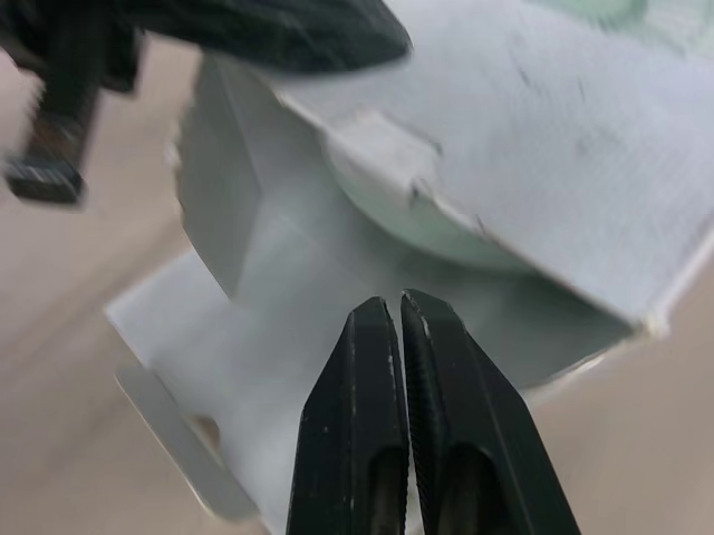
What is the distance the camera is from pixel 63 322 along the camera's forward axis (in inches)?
7.60

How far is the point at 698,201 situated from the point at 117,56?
0.149 metres

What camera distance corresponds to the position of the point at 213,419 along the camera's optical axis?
0.167 metres

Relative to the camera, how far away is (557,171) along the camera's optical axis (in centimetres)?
10.6

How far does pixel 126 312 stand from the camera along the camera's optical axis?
0.195 meters

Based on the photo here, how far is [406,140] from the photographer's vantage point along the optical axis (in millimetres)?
115

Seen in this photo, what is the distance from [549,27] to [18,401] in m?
0.238

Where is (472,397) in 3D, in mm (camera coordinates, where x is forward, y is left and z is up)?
(63, -16, -18)

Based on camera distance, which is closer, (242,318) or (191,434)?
(191,434)

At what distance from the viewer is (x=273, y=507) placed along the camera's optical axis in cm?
15.0

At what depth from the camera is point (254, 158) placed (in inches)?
7.15

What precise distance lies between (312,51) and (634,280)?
0.099m

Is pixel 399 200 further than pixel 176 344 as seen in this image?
No

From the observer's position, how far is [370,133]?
0.384 ft

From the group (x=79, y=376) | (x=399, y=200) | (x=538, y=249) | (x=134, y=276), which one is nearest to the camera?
(x=538, y=249)

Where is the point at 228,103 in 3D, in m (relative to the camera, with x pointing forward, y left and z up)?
(0.153, 0.046, 0.059)

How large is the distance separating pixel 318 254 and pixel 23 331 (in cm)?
13.4
